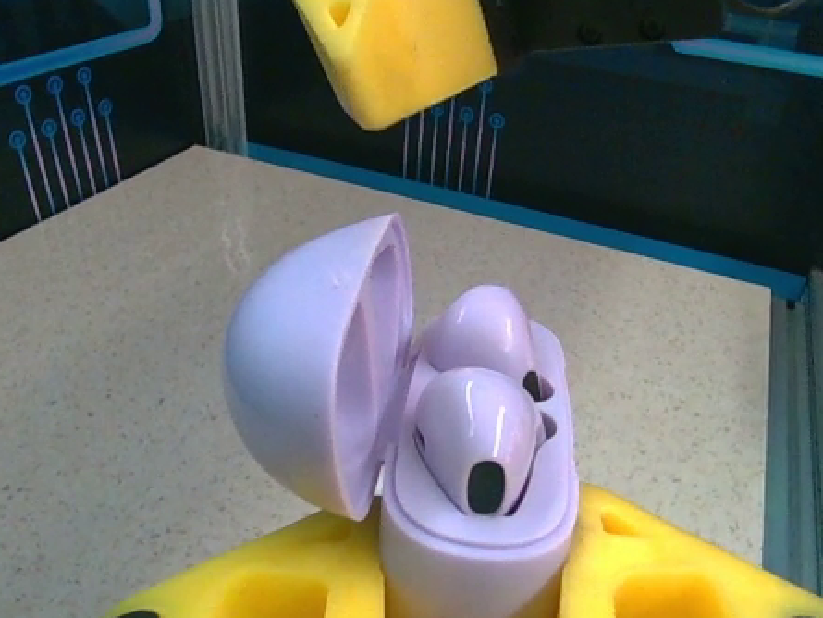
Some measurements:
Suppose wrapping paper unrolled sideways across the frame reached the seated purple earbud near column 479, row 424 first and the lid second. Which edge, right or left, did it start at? right
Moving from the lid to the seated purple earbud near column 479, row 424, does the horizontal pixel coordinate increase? yes
